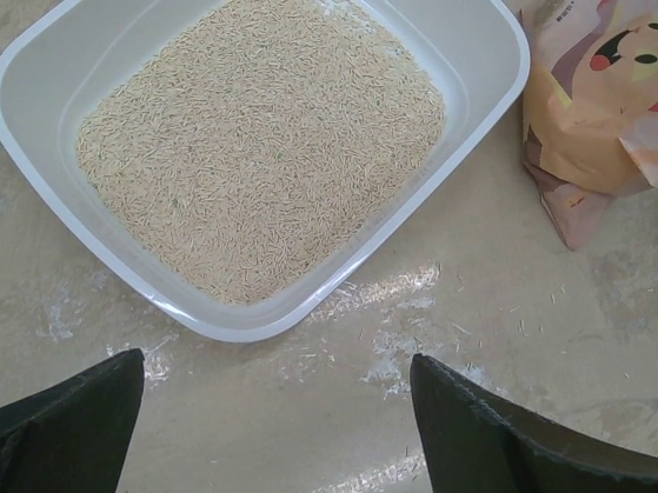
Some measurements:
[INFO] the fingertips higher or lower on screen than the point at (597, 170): lower
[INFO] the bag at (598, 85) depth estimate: 13.3 inches
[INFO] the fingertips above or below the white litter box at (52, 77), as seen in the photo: below
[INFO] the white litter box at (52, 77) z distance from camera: 13.4 inches
